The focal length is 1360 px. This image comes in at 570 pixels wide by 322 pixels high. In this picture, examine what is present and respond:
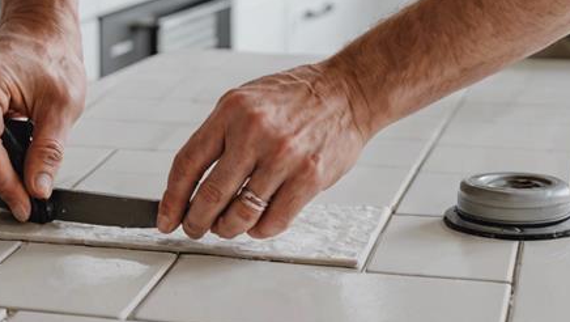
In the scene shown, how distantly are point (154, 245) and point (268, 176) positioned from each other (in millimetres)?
116

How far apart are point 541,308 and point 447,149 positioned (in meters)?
0.53

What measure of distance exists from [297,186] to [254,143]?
0.17 ft

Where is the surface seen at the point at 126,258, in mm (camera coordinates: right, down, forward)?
(-127, 78, 1082)

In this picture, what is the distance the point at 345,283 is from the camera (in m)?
1.02

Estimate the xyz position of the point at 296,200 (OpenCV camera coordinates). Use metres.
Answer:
(0.01, 0.03, 1.09)

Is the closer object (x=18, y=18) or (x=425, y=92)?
(x=425, y=92)

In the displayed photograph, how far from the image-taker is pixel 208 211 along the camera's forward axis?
108 cm

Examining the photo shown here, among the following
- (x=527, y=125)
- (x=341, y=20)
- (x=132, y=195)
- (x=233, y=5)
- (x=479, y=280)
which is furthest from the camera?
(x=341, y=20)

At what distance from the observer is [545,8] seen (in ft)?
3.74

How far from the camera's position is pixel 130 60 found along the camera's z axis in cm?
292

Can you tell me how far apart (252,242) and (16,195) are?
0.67 feet

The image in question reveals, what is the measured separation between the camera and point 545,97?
5.83 feet

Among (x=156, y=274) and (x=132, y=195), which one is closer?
(x=156, y=274)

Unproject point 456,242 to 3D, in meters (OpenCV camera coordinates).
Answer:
(0.14, 0.07, 1.13)

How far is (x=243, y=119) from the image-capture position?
108 cm

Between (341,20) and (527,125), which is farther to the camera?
(341,20)

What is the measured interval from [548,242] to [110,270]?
14.4 inches

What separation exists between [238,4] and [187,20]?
444 mm

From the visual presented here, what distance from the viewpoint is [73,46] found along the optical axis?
1.42 metres

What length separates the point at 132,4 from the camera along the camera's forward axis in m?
2.92

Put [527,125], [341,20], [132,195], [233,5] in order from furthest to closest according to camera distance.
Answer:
[341,20], [233,5], [527,125], [132,195]

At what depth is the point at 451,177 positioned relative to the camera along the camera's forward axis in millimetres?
1361
